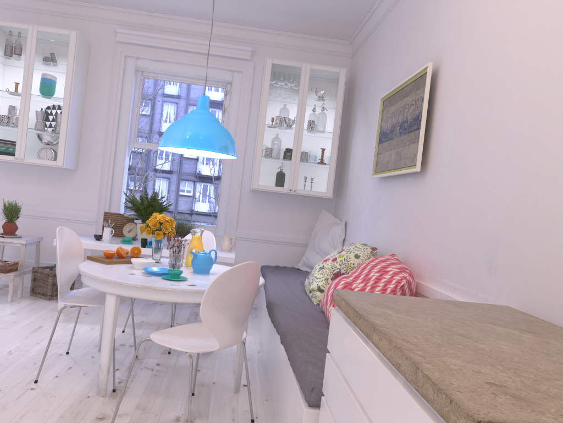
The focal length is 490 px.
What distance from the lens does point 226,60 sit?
16.9ft

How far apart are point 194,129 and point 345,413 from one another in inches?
88.5

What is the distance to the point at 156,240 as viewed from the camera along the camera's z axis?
3.26 metres

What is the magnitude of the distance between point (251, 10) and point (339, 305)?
3807 mm

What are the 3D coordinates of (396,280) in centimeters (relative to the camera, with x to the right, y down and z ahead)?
(60, 36, 257)

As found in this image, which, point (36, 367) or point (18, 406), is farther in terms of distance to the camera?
point (36, 367)

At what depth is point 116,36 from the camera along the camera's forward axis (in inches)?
199

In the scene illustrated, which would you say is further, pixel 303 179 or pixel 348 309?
pixel 303 179

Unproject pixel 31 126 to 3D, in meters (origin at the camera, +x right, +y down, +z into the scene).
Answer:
(-2.37, -0.80, 4.62)

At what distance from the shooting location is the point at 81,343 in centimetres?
341

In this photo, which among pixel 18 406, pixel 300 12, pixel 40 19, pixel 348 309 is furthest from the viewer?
pixel 40 19

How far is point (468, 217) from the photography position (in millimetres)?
2261

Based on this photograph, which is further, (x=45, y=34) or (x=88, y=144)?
(x=88, y=144)

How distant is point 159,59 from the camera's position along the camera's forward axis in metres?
5.10

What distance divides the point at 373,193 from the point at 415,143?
3.42ft

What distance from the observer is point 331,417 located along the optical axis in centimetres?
157

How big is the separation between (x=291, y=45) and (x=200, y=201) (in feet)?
12.9

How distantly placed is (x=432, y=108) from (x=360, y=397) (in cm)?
202

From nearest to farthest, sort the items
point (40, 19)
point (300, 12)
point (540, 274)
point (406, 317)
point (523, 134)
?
1. point (406, 317)
2. point (540, 274)
3. point (523, 134)
4. point (300, 12)
5. point (40, 19)

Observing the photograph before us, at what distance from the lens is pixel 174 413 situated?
8.15 feet

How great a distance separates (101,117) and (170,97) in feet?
2.43

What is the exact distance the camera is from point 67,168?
488 cm

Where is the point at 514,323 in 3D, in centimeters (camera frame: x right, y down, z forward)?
(70, 34, 148)
